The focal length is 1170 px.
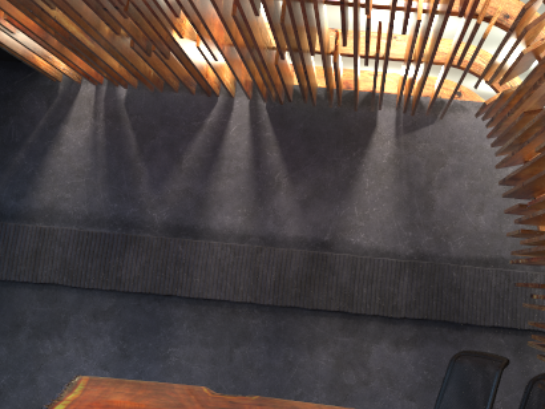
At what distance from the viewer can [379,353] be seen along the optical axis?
9.85 meters

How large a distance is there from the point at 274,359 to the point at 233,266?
79 cm

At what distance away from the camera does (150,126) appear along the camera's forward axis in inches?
397

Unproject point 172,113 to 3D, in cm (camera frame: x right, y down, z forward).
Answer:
(-85, -77, 1008)

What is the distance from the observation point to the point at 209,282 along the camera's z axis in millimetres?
9953

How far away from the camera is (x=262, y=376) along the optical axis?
32.5 feet

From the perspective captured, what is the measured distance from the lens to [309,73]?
841 cm

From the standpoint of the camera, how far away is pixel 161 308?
393 inches

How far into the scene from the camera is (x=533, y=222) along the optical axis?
766cm

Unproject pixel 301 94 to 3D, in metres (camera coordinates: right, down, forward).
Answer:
(0.24, -0.91, 10.01)

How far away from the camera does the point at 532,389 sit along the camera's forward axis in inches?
226

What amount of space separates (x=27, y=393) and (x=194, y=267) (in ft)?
5.26

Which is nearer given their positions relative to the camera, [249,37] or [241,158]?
[249,37]

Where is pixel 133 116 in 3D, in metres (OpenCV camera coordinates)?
(-1.18, -0.75, 10.10)

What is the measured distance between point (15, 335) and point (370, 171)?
3.13 metres

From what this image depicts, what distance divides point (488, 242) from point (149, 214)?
281 centimetres

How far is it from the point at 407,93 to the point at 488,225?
1539 millimetres

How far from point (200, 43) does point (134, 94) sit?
254cm

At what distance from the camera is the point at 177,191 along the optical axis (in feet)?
32.9

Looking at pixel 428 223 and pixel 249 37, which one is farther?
pixel 428 223
